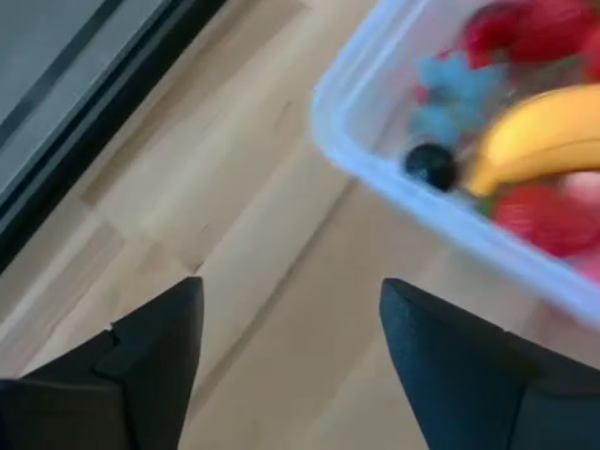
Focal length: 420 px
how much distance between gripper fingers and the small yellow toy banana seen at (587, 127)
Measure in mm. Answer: 143 mm
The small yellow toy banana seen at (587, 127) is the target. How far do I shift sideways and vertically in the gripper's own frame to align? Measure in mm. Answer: 120 mm to the right / 35 mm up
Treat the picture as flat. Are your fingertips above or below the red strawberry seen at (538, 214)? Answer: below
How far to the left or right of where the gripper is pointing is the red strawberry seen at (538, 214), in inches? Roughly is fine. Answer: 4 in to the right
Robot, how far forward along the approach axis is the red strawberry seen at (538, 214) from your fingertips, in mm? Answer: 54 mm
